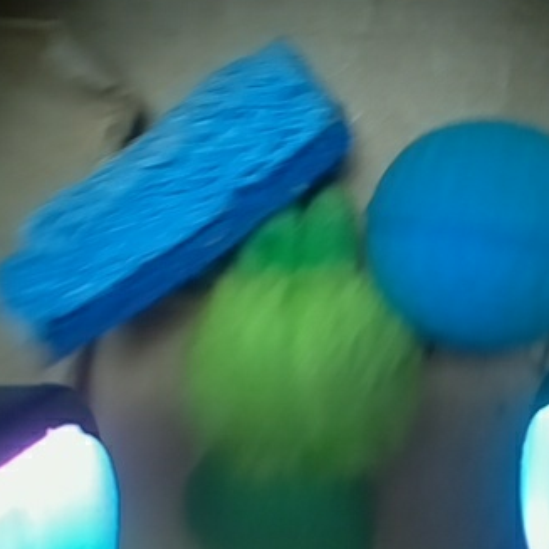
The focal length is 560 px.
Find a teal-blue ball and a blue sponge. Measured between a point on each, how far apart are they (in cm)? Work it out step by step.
Teal-blue ball: at (487, 217), depth ≈ 8.3 cm
Blue sponge: at (252, 140), depth ≈ 9.5 cm
Offset across the image ≈ 3.8 cm
Depth offset = 9.5 - 8.3 = 1.2 cm
Straight-line distance = sqrt(offset across the image^2 + depth offset^2) = sqrt(3.8^2 + 1.2^2) = 4.0 cm
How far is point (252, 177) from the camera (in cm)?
9.5
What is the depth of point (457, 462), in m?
0.115
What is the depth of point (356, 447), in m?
0.091
